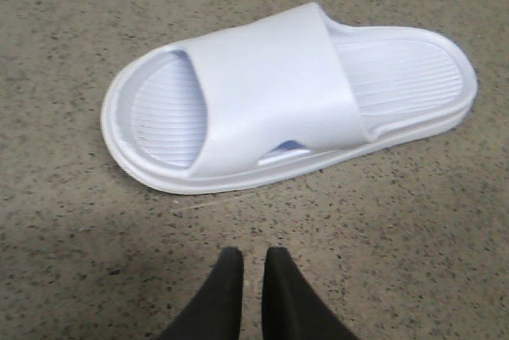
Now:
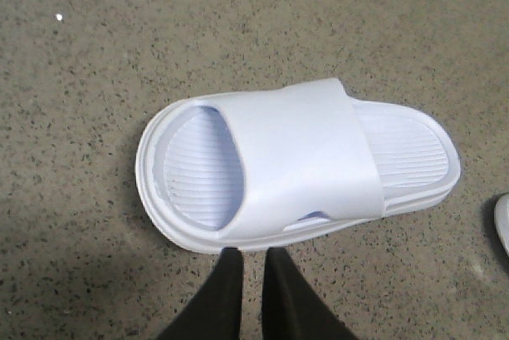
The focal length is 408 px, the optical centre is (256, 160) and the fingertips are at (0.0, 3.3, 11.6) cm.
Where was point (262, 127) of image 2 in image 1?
[228, 62]
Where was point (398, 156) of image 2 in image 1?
[402, 82]
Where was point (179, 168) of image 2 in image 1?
[150, 114]
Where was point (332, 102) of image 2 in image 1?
[306, 29]
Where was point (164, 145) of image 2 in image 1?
[132, 93]
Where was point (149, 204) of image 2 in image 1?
[113, 149]
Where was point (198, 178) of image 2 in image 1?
[172, 122]
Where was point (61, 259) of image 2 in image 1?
[45, 209]
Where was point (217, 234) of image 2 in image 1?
[185, 172]
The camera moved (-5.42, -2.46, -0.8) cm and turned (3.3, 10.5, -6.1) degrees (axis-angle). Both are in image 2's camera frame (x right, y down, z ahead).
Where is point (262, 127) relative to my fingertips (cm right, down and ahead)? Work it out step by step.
Same point in image 1: (228, 62)
Lens distortion: small
Without the rotation = (228, 62) rotated by (-3.3, -10.5, 6.1) degrees = (162, 78)
Disparity in x = 162 − 262 = -100 px
Pixels from centre = 162 − 256 = -94 px
Depth = (focal length × move right − pixels from centre × move ahead) ÷ disparity = (408 × (-5.42) − (-94) × (-0.8)) ÷ (-100) = (-2211.36 − 75.2) ÷ (-100) = -2286.56 ÷ (-100) = 22.9 cm
Right of the camera = (x − centre x) × depth ÷ focal length = (262 − 256) × 22.9 ÷ 408 = 0.3 cm
Down from the camera = (y − centre y) × depth ÷ focal length = (127 − 160) × 22.9 ÷ 408 = -1.9 cm
From the fingertips = (right, down, depth) − fingertips = (0.3, -1.9, 22.9) − (0.0, 3.3, 11.6) = (0.3, -5.2, 11.3) cm
Is that point where the fingertips would close? no
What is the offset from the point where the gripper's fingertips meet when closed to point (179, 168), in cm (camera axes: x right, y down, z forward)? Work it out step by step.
Same point in image 1: (150, 114)
Lens distortion: small
Without the rotation = (150, 114) rotated by (-3.3, -10.5, 6.1) degrees = (71, 120)
Disparity in x = 71 − 179 = -108 px
Pixels from centre = 71 − 256 = -185 px
Depth = (focal length × move right − pixels from centre × move ahead) ÷ disparity = (408 × (-5.42) − (-185) × (-0.8)) ÷ (-108) = (-2211.36 − 148) ÷ (-108) = -2359.36 ÷ (-108) = 21.8 cm
Right of the camera = (x − centre x) × depth ÷ focal length = (179 − 256) × 21.8 ÷ 408 = -4.1 cm
Down from the camera = (y − centre y) × depth ÷ focal length = (168 − 160) × 21.8 ÷ 408 = 0.4 cm
From the fingertips = (right, down, depth) − fingertips = (-4.1, 0.4, 21.8) − (0.0, 3.3, 11.6) = (-4.1, -2.9, 10.2) cm
Is that point where the fingertips would close? no
